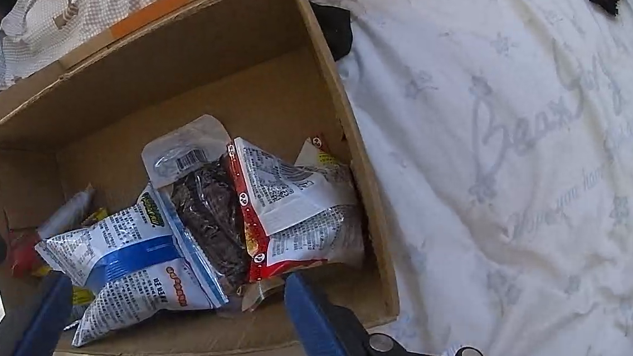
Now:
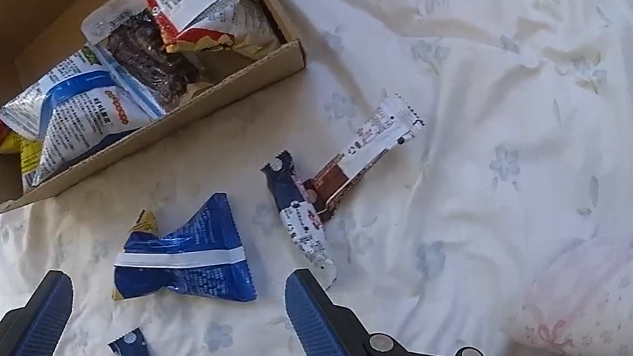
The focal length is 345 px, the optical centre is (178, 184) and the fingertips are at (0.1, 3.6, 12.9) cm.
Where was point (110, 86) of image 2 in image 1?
[172, 260]
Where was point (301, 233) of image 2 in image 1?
out of view
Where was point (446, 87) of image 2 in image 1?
[505, 329]
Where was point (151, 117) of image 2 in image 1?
[212, 302]
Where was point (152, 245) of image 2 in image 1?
out of view
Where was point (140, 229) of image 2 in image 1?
out of view
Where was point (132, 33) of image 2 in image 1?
[202, 187]
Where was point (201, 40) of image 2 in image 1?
[293, 268]
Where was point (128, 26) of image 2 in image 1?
[200, 177]
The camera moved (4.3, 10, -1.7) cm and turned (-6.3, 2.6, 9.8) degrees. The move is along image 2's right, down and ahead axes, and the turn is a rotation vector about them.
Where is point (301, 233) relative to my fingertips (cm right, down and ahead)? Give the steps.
Same point in image 1: out of view, so can't triangulate
Estimated depth ≈ 19.2 cm
Right of the camera ≈ 7.2 cm
Down from the camera ≈ 2.9 cm
From the fingertips = (right, down, depth) - fingertips = (7.2, 2.9, 19.2) - (0.1, 3.6, 12.9) = (7.1, -0.7, 6.3) cm
Between the fingers? no
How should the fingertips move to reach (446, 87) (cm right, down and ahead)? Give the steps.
Same point in image 1: (505, 329)
Lens distortion: too large to triangulate
Estimated depth ≈ 15.8 cm
Right of the camera ≈ 16.6 cm
Down from the camera ≈ -6.0 cm
From the fingertips = (right, down, depth) - fingertips = (16.6, -6.0, 15.8) - (0.1, 3.6, 12.9) = (16.5, -9.6, 2.9) cm
Between the fingers? no
